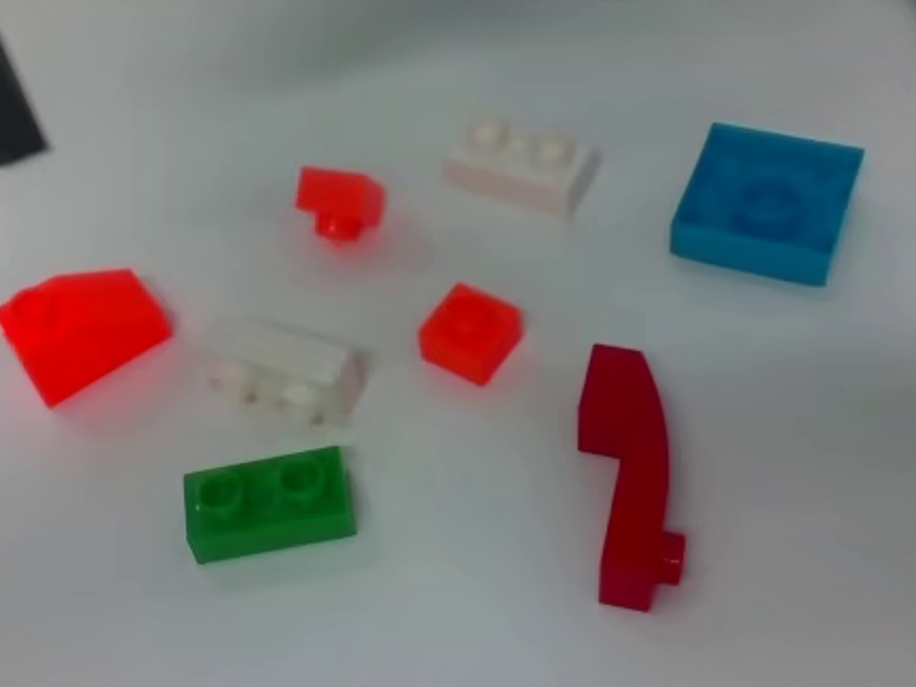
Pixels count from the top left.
For a person standing opposite the camera and facing it, which side of the green brick at (271, 504) is the blue block at (764, 203) on from their point of view, left or right?
(A) left
(B) right
A
Sliding the bright red block at (83, 335) away from the green brick at (271, 504)? Push it right or left, as the camera sees it?
(A) left
(B) right
A
For someone looking through this camera's viewfinder, is the blue block at (764, 203) on their right or left?
(A) right
(B) left
A
To place a cup beside the dark red curved block at (627, 468) on the side away from the bright red block at (83, 335), should it go left or right of the dark red curved block at (627, 468) in the image?
(A) left
(B) right
B
For the dark red curved block at (627, 468) to be deleted by the crop, which half of the frame should be trimmed off, right or left?
(A) left
(B) right
B
